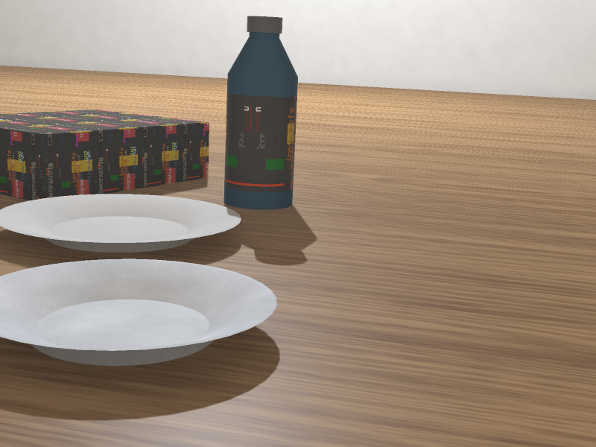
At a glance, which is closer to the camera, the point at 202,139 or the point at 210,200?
the point at 210,200

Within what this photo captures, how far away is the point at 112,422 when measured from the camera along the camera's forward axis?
31.4cm

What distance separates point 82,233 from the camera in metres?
0.593

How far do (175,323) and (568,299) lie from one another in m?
0.235

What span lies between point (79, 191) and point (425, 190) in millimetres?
344

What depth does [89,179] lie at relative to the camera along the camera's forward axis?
2.458ft

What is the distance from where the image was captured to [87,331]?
39.8 cm

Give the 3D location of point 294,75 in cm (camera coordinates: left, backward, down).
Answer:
(0.3, -72.6, -12.6)

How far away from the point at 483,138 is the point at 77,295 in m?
1.099

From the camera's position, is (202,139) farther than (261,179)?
Yes

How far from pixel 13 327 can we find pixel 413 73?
9.390 feet

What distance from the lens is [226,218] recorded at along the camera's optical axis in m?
0.621

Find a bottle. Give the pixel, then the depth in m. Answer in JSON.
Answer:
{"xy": [261, 121], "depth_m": 0.714}

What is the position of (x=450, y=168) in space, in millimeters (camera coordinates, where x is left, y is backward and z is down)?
(-186, -1042, -67)

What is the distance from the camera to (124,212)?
0.660 metres

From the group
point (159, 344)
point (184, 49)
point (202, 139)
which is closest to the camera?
point (159, 344)

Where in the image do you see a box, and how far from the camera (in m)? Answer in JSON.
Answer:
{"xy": [97, 153], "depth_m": 0.753}

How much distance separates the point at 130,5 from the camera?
3.359 m

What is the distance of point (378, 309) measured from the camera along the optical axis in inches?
18.32
